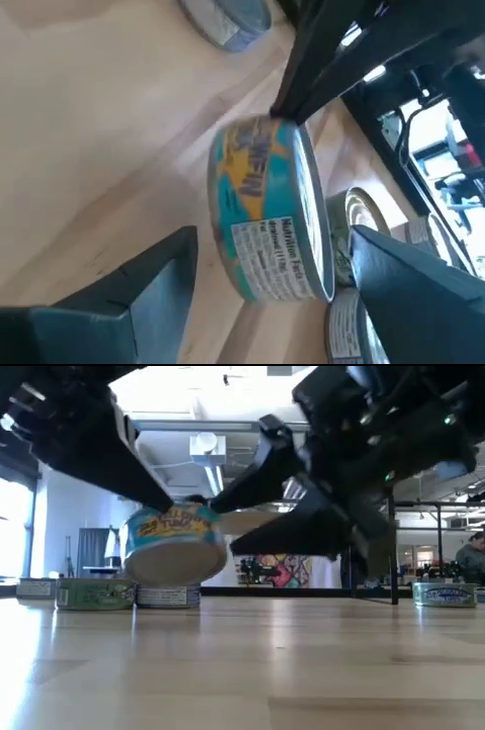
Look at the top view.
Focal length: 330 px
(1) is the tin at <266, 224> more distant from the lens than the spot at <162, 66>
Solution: No
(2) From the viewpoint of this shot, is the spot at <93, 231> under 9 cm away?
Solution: No
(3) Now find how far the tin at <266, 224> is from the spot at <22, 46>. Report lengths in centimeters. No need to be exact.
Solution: 14 cm
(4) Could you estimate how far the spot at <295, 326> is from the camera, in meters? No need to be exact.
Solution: 0.22 m
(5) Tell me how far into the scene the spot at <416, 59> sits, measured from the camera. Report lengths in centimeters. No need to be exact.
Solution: 15 cm
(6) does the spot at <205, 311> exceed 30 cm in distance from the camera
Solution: No
